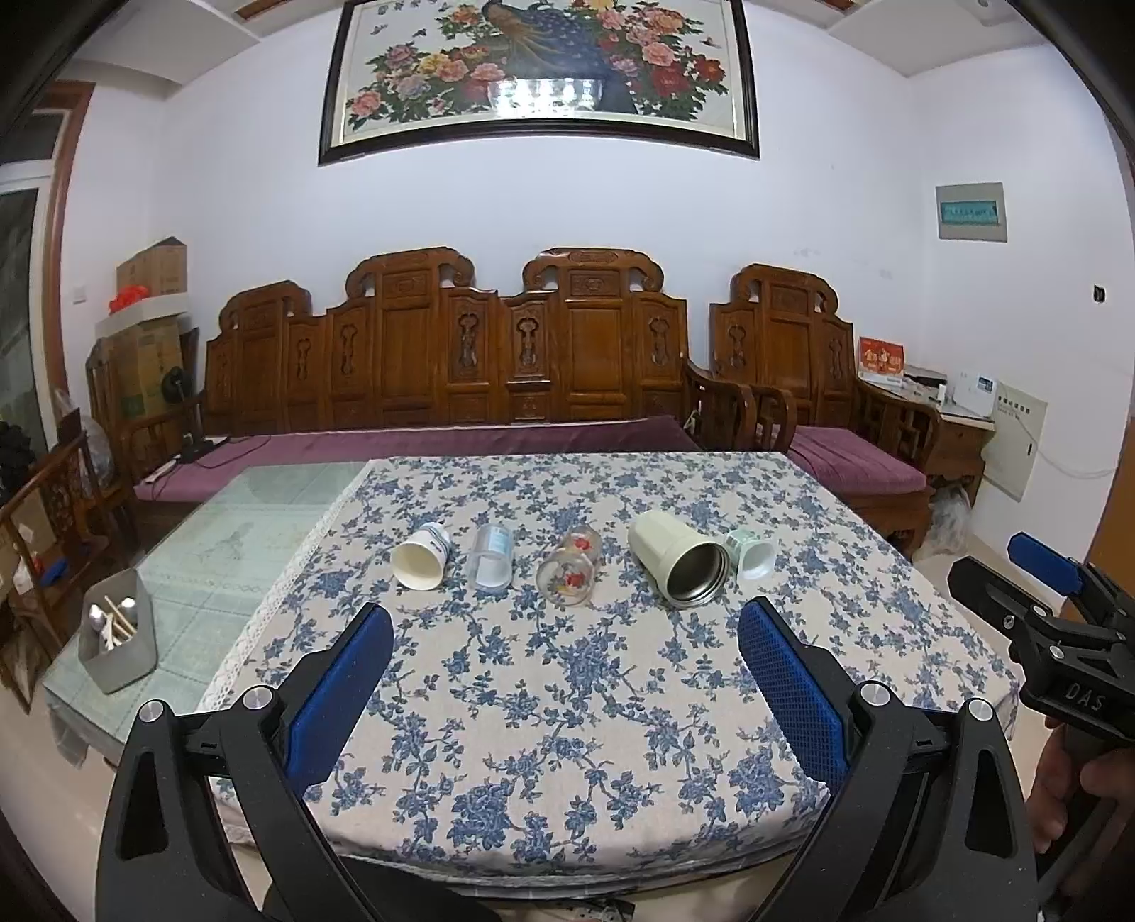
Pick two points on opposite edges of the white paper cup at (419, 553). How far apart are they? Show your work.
Actual span ≈ 7.1 cm
Opposite edges: (407, 537), (441, 582)
Span in the image = √((441 - 407)² + (582 - 537)²) = 56 px
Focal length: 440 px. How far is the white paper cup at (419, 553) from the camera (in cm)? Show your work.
Depth = focal length · actual span / span in the image = 440 · 7.1 / 56 = 55.8 cm
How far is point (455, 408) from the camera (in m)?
1.56
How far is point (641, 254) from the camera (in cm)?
146.1
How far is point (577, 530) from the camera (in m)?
0.58
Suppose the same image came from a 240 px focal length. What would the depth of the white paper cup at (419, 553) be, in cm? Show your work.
Depth = focal length · actual span / span in the image = 240 · 7.1 / 56 = 30.4 cm
